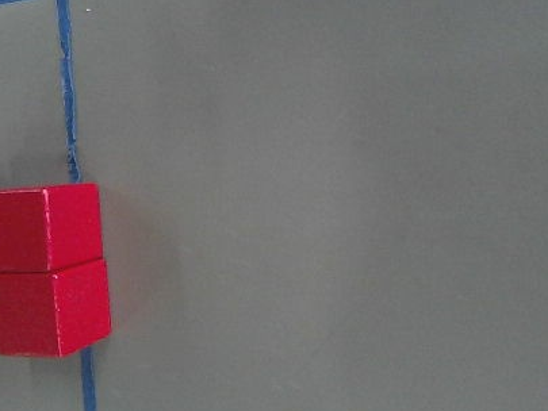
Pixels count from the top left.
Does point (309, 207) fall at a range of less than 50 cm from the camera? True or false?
true
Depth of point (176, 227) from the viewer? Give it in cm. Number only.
39
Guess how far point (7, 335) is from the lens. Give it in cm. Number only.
38
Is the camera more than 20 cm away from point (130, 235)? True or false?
true
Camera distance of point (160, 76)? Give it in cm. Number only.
39
